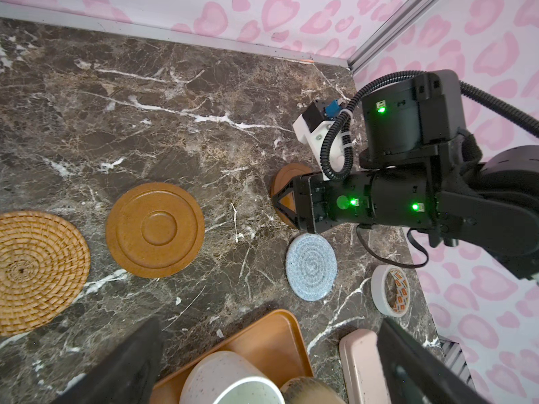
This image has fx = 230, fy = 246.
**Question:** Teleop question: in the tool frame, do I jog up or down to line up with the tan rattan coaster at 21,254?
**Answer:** It's down.

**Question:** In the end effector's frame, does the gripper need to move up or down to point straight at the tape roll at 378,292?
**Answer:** It's down in the gripper's frame.

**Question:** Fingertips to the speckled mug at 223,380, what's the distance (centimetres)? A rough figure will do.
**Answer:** My estimate: 16 centimetres.

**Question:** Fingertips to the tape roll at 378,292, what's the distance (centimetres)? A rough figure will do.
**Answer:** My estimate: 42 centimetres.

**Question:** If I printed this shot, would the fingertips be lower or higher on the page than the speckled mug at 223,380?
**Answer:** In the shot, the fingertips appear higher than the speckled mug at 223,380.

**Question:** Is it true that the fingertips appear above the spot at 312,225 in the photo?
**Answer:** No.

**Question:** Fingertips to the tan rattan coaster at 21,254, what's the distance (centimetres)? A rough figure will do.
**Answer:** My estimate: 27 centimetres.

